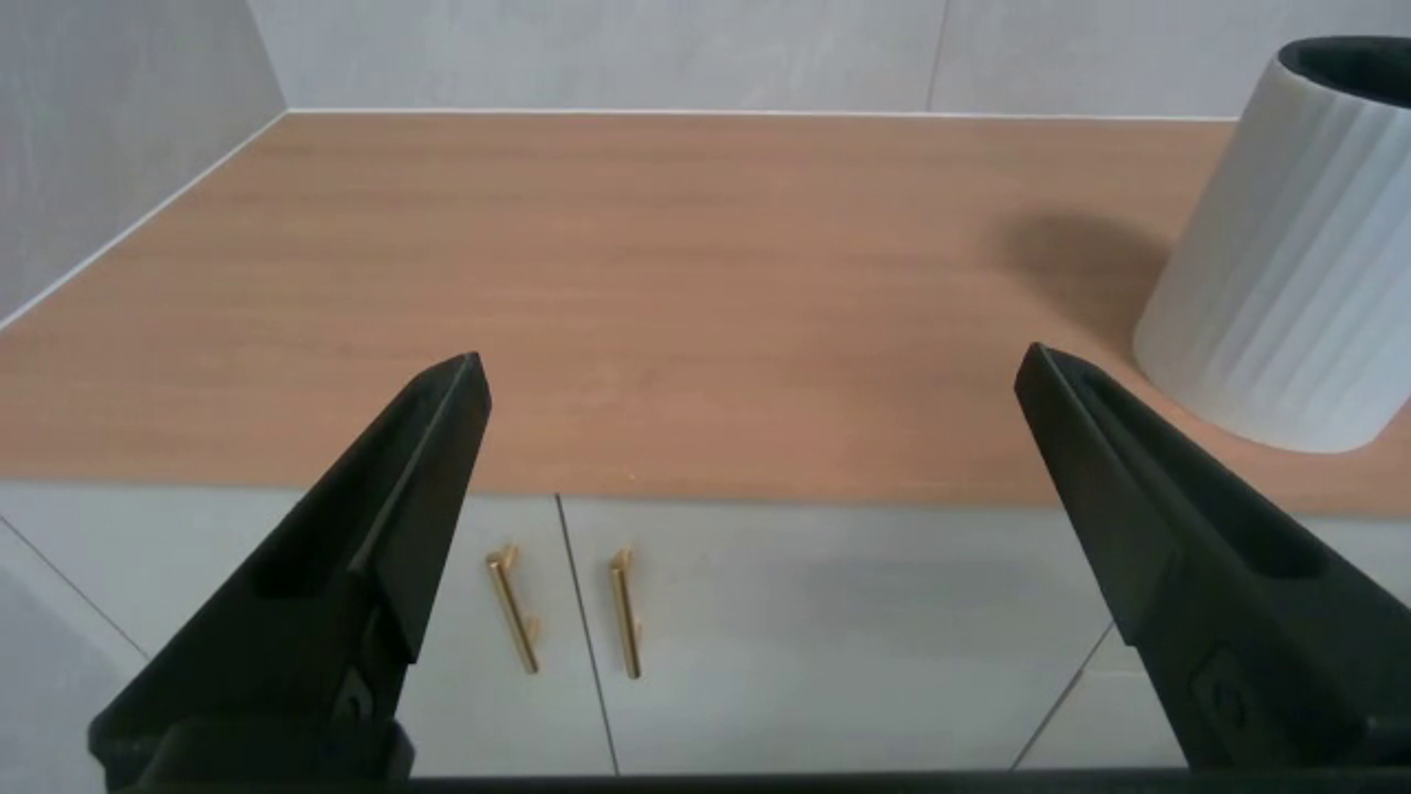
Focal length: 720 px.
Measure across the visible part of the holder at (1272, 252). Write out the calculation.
Real span ≈ 22.9 cm
Endpoints: (1272, 60), (1272, 446)
Span in the image = 446 - 60 = 386 px
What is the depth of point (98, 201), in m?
0.62
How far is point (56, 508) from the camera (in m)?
0.49
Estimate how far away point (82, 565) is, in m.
0.54
